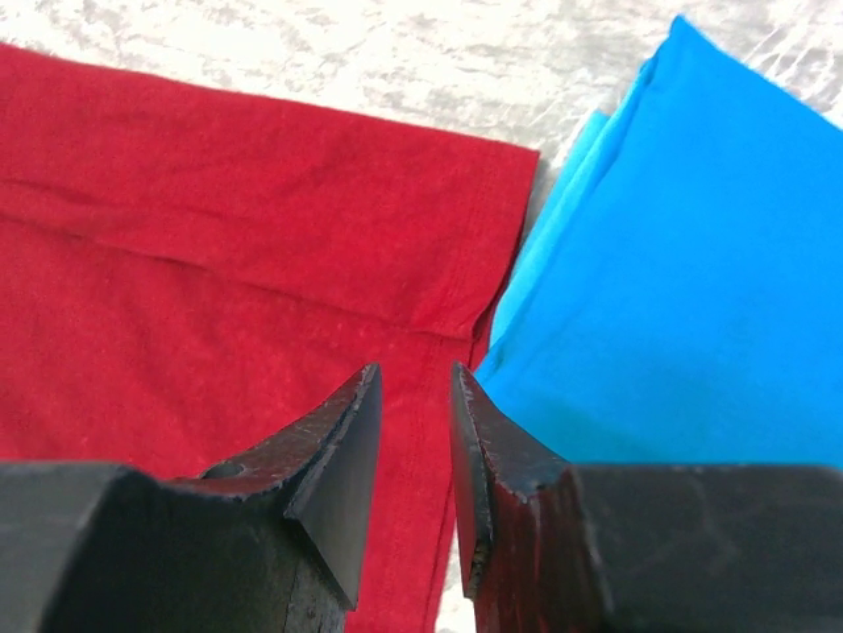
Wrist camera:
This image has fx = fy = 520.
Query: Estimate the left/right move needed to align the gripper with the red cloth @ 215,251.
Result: Left 0.103 m
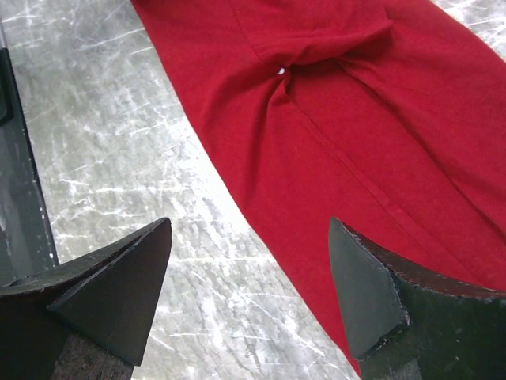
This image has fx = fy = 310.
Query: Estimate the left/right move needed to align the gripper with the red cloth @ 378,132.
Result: Right 0.114 m
